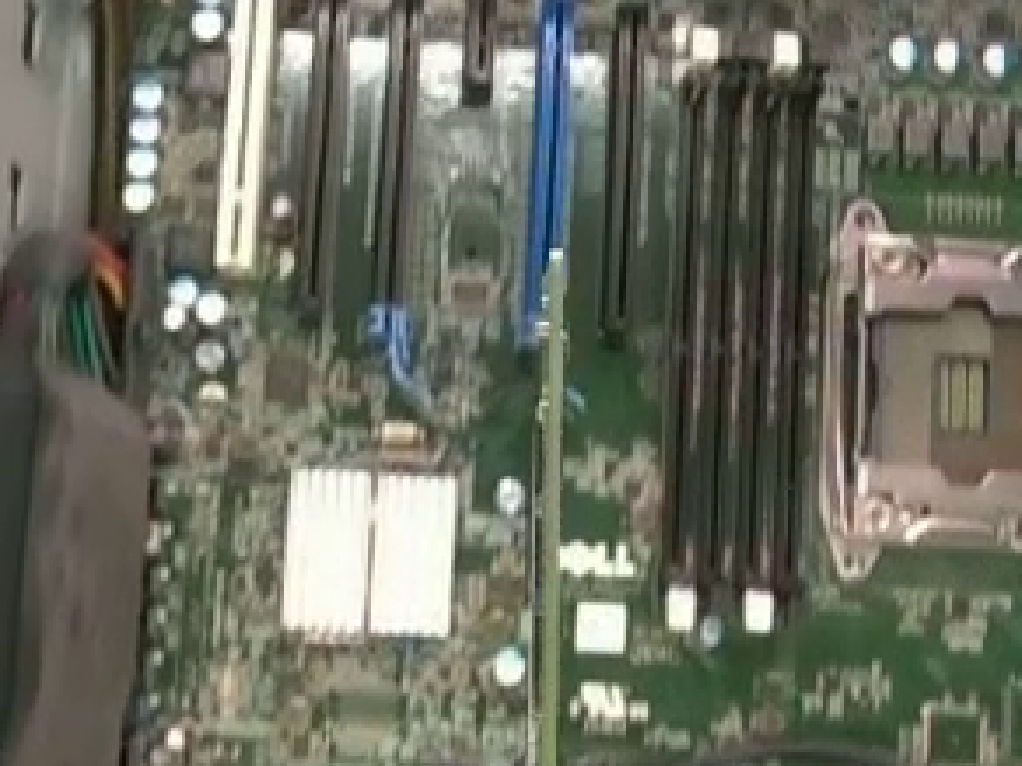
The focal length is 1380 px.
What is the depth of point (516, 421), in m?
0.372
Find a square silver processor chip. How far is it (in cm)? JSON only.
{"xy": [964, 435], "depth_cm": 37.3}
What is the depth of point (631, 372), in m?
0.375
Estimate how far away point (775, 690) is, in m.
0.369
